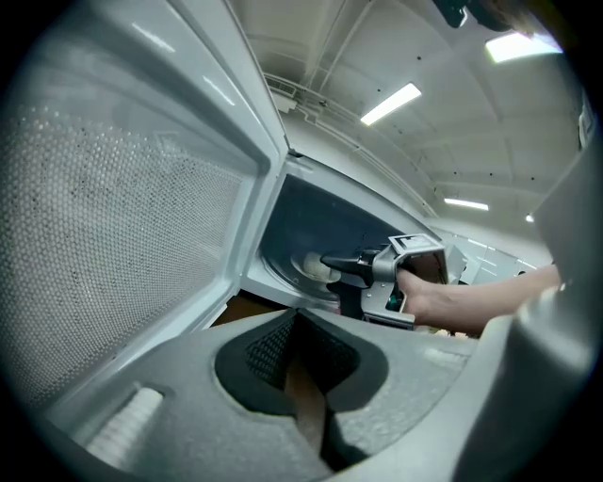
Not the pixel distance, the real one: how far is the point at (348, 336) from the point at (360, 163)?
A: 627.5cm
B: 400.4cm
B: 400.4cm
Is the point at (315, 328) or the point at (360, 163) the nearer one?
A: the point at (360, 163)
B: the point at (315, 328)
B: the point at (315, 328)
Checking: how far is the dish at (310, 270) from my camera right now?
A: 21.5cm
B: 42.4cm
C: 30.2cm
C: 30.2cm
